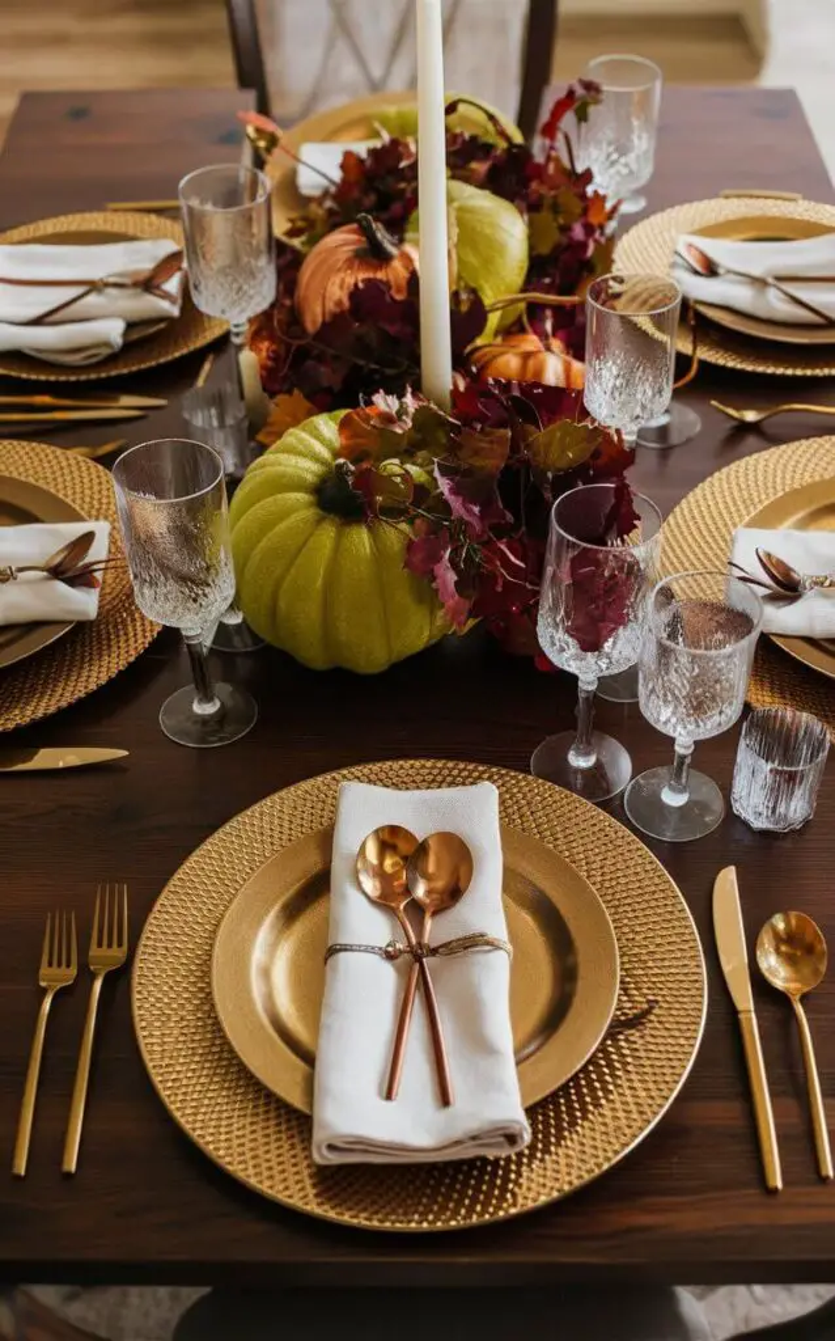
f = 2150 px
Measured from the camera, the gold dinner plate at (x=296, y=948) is 1.27 m away.
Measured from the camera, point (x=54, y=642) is 1.47 m away.
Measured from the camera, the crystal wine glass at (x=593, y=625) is 1.29 m away.
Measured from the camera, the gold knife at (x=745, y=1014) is 1.23 m away.
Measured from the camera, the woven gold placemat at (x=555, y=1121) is 1.17 m away.
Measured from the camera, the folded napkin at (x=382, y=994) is 1.22 m away.
